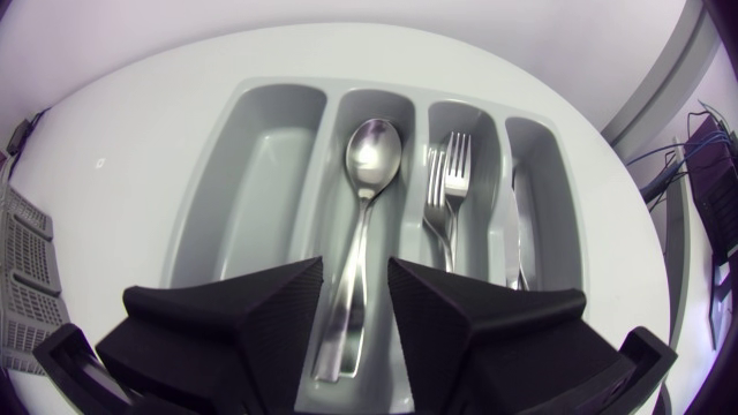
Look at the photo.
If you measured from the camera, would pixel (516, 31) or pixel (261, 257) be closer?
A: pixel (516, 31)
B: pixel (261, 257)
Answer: B
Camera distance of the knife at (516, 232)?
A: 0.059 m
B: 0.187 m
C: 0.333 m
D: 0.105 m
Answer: B
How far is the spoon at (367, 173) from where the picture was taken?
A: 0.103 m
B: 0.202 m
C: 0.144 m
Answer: B
